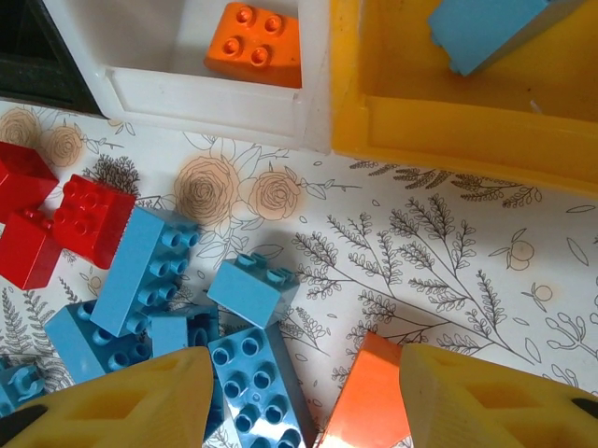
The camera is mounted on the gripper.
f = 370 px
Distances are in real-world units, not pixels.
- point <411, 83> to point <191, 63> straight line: 0.12 meters.
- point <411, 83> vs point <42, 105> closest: Point <411, 83>.
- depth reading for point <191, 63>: 0.21 meters.
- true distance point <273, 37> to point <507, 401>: 0.17 meters.
